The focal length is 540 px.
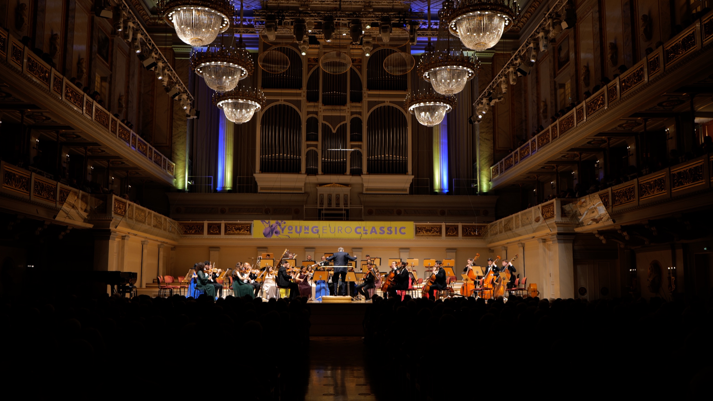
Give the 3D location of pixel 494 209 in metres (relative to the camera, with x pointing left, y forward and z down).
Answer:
(-6.20, 24.40, 0.43)

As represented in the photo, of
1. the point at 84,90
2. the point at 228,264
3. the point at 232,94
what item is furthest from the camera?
the point at 228,264

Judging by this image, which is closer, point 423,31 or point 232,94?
point 232,94

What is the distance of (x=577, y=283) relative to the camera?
17.3 metres

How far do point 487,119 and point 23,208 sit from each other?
757 inches

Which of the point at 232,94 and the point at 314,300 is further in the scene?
the point at 314,300

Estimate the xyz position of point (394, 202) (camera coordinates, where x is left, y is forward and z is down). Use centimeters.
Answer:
(-171, 2407, 10)

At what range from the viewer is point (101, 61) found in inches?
747

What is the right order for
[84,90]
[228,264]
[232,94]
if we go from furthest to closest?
[228,264] → [84,90] → [232,94]

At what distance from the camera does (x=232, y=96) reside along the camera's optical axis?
513 inches

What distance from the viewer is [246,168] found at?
2446 cm

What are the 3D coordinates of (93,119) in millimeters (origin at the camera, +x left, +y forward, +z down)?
(7649, 15579, -2343)

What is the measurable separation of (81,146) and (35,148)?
1.50 metres

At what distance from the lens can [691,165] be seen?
1098 cm

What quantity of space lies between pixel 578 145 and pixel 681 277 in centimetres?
520

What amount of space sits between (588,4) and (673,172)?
909 centimetres

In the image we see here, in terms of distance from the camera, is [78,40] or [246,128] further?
[246,128]

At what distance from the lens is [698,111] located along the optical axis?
548 inches

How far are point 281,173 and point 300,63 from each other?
17.3 ft

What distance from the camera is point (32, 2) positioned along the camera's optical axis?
14344 mm

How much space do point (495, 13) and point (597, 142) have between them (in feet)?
30.3

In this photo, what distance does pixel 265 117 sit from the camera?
24.3 m

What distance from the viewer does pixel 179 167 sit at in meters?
23.6
